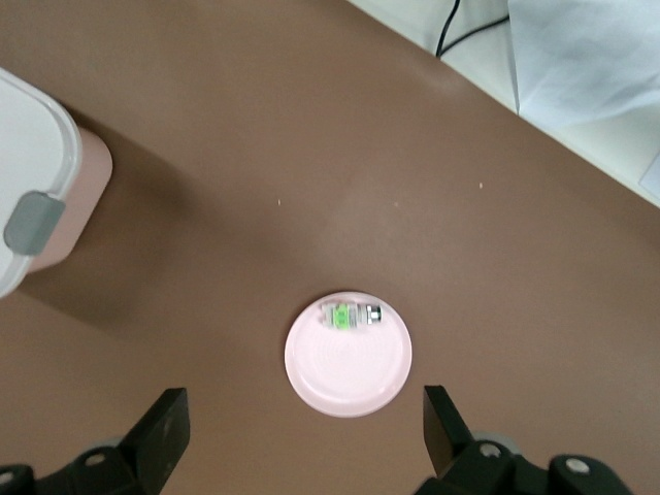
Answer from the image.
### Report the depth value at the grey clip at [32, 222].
It's about 396 millimetres away.

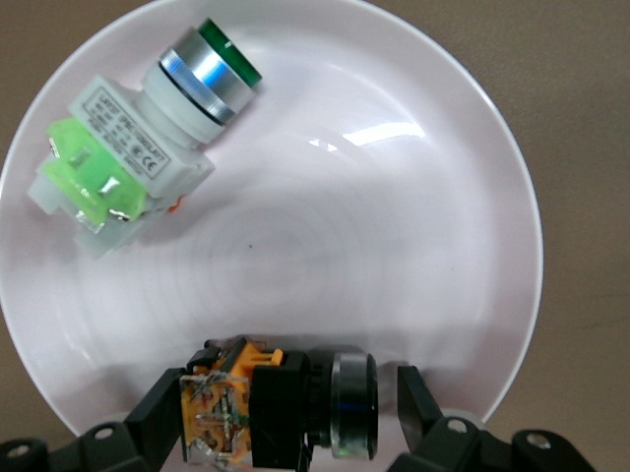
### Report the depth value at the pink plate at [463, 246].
It's about 137 millimetres away.

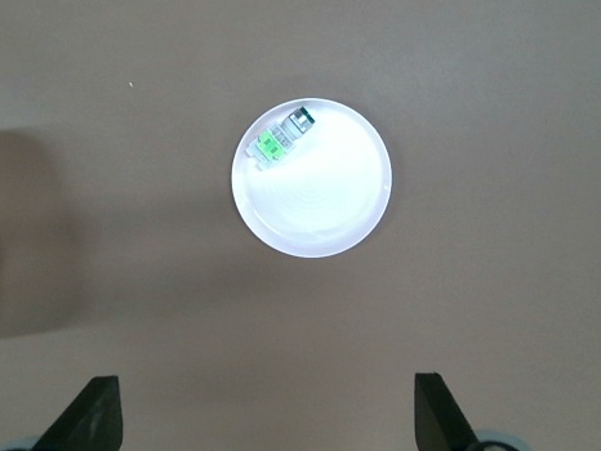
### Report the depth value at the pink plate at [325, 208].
It's about 594 millimetres away.

